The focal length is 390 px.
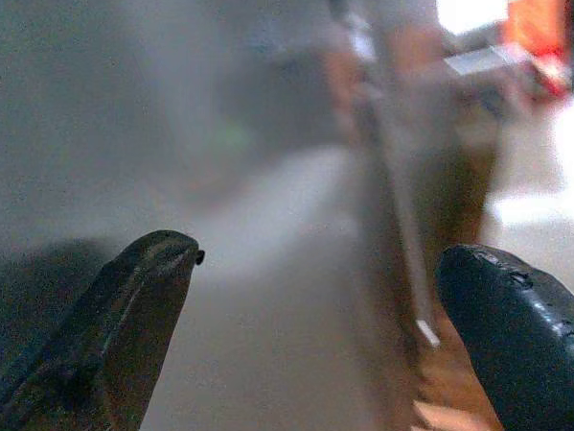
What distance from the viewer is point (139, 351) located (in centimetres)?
7.0

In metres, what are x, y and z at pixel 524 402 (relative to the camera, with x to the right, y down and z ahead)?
(0.042, 0.033, 0.068)

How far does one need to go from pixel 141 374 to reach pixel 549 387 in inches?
2.77

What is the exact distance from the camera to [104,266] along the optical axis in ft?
0.26

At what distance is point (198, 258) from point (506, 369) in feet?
0.25

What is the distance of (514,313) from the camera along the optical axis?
7.2cm

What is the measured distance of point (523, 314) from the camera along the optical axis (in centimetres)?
7.0

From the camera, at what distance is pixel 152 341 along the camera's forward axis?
0.08m

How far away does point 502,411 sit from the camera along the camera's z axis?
0.07 m

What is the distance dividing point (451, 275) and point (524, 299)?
0.085ft

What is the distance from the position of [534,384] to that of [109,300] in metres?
0.07

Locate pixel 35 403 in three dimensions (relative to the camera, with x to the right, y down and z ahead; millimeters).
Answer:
(-35, 26, 53)

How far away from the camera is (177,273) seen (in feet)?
0.29

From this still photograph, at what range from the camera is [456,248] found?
100 millimetres

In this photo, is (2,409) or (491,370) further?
(491,370)

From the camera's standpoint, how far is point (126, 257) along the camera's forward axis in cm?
8.0

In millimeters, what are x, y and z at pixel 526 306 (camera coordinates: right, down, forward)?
(43, 16, 70)

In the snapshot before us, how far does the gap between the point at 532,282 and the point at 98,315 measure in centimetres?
7.8

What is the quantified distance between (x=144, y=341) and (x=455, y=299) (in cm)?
7.1

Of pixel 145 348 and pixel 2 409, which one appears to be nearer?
pixel 2 409

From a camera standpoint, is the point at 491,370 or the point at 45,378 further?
the point at 491,370
